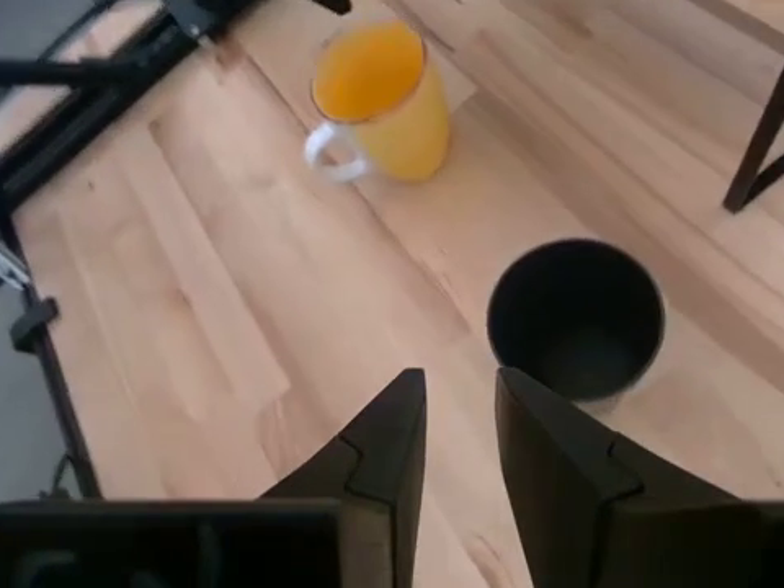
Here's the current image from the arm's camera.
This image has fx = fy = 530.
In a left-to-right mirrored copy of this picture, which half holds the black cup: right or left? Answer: Left
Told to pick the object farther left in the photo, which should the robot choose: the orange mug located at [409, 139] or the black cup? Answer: The orange mug
